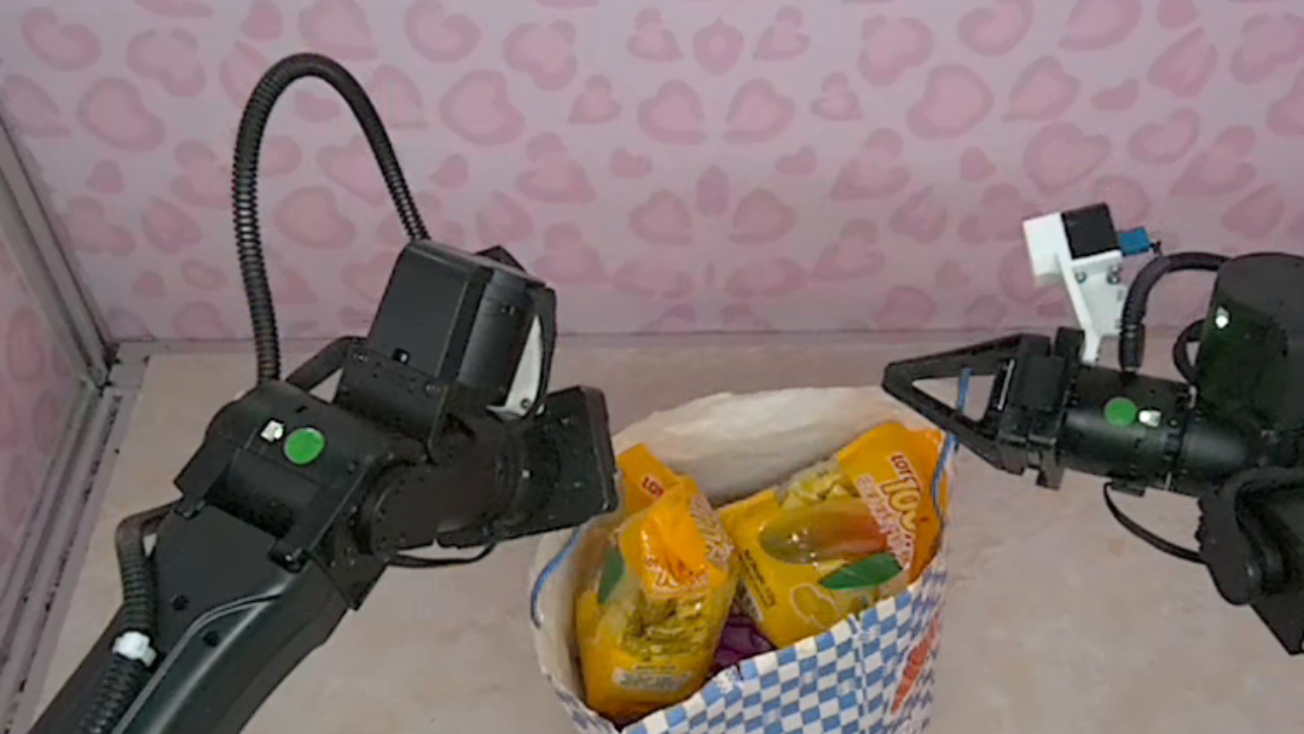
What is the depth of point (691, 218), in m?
1.163
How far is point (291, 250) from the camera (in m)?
1.175
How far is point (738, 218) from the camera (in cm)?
116.4
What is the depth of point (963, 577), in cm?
106.5
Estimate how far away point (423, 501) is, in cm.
51.0
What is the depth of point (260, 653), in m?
0.466
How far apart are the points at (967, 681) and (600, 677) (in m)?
0.352
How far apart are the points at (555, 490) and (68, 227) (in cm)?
72.5
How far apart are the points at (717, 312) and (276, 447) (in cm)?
79.6
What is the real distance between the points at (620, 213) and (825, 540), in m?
0.432
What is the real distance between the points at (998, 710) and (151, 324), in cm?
84.9
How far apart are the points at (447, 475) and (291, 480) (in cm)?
6.6
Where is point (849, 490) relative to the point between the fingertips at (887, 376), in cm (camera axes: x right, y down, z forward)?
0.1, 6.7, 14.1
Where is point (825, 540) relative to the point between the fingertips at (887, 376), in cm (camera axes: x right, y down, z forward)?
-1.8, 10.0, 12.2
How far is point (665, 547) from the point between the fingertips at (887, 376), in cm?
16.0
